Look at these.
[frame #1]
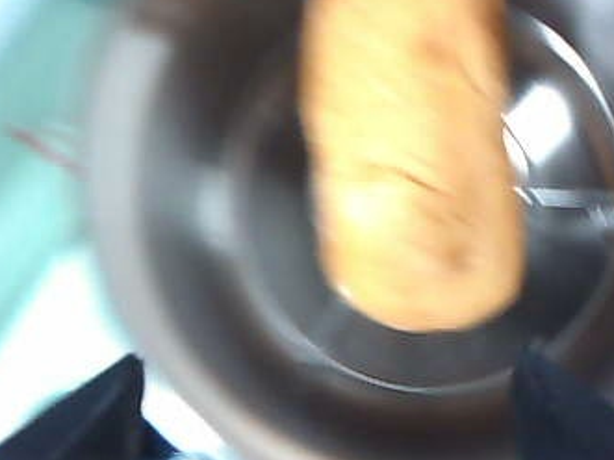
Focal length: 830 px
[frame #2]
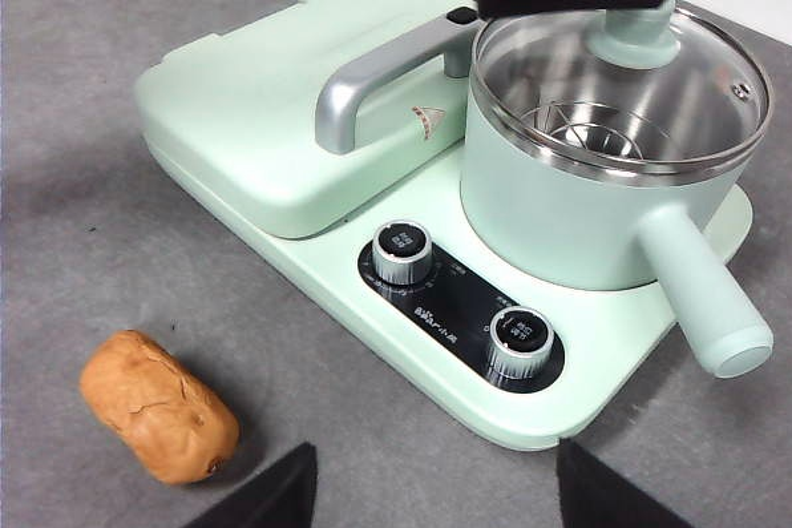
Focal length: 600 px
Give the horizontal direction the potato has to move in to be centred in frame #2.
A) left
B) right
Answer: B) right
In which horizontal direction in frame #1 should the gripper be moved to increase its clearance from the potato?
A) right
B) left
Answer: B) left
